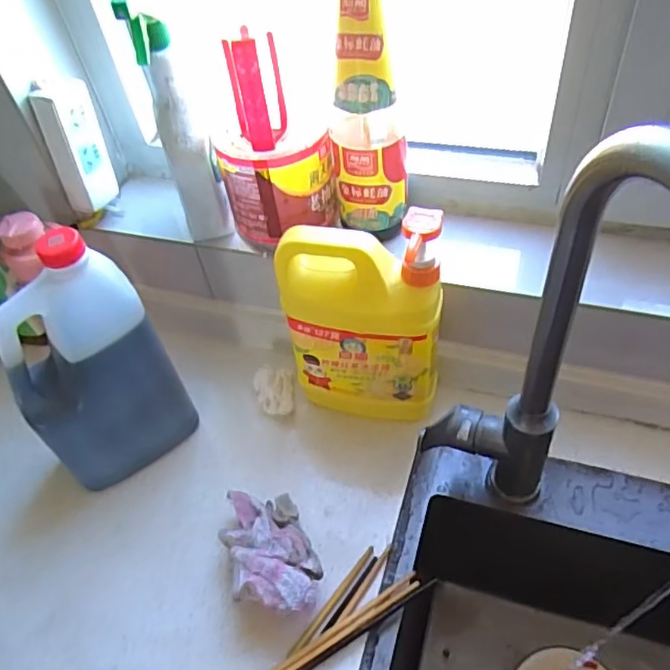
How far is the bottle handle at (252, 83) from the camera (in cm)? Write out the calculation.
Endpoints: (244, 25), (271, 151)
Actual size ≈ 10.5 cm
Apparent size = √((271 − 244)² + (151 − 25)²) = 129 px
Focal length ≈ 590 px
Distance from the camera = focal length × actual size / apparent size = 590 × 10.5 / 129 = 48.0 cm
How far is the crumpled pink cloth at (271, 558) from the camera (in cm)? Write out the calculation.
Endpoints: (283, 494), (283, 611)
Actual size ≈ 10.4 cm
Apparent size = 611 − 494 = 117 px
Distance from the camera = focal length × actual size / apparent size = 590 × 10.4 / 117 = 52.4 cm
